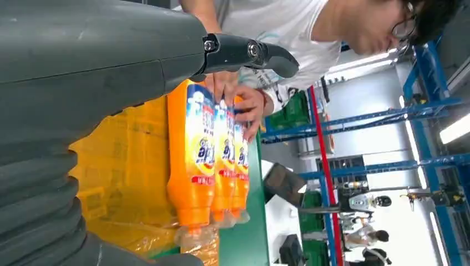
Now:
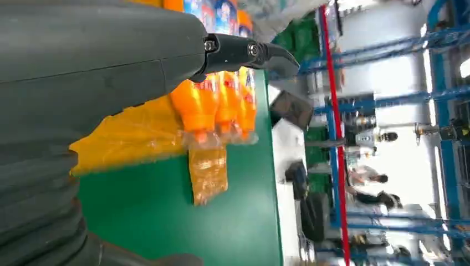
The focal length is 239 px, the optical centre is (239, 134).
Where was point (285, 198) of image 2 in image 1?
out of view
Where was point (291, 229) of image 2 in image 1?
out of view
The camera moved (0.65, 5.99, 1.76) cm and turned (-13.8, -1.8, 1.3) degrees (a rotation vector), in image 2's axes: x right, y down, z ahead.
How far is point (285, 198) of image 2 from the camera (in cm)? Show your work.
Match in image 1: out of view, so can't triangulate
Estimated depth ≈ 88.0 cm
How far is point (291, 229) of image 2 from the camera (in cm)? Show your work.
Match in image 1: out of view, so can't triangulate
Estimated depth ≈ 88.0 cm
